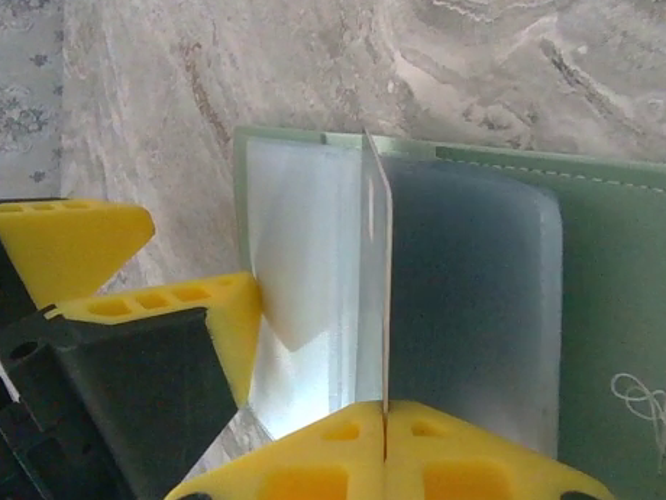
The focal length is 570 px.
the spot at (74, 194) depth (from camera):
50 cm.
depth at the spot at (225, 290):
18 cm.
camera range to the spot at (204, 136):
24 cm.
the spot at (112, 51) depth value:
36 cm.
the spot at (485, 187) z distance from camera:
10 cm.
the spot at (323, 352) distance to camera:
16 cm.
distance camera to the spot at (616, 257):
9 cm.
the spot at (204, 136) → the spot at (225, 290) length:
9 cm.
